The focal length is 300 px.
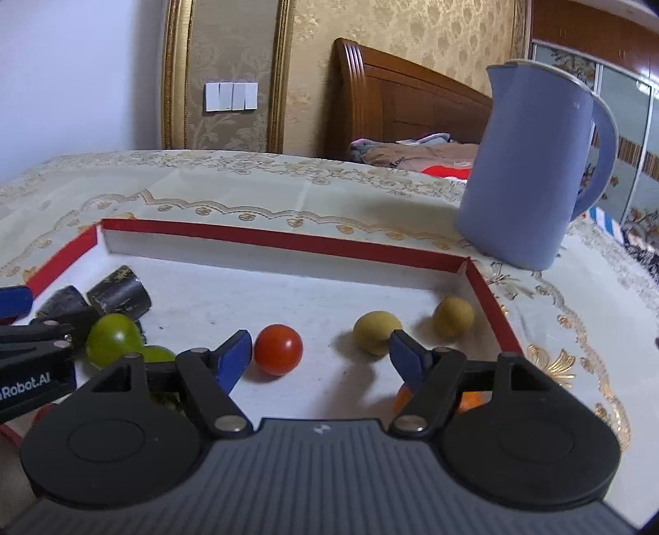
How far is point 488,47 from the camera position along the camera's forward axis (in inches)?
63.65

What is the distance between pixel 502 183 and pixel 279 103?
852mm

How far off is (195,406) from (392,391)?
124 millimetres

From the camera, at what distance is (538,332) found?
0.207 m

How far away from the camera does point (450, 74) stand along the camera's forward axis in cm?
149.3

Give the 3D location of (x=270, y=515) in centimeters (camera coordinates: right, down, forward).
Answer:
(-0.8, 3.8, 3.4)

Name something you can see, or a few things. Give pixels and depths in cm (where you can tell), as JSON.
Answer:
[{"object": "orange fruit", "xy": [469, 400]}, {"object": "red tomato", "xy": [278, 348], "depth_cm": 15.2}, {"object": "blue kettle", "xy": [531, 164], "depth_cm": 26.1}, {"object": "red-rimmed white tray", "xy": [288, 240], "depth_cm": 22.7}]

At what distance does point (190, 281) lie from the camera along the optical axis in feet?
0.721

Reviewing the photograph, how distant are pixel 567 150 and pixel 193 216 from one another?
1.378 feet

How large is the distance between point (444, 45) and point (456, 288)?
1.796m

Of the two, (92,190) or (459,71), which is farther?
(459,71)

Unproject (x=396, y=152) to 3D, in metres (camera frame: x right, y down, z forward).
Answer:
(0.275, -0.392, 1.041)

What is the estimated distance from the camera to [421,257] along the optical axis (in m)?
0.228

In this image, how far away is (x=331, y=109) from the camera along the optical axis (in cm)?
112.4

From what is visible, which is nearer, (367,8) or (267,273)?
(267,273)

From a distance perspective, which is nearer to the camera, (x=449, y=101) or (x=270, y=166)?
(x=270, y=166)

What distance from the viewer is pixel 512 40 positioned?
176.0cm

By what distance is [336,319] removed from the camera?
0.203 meters
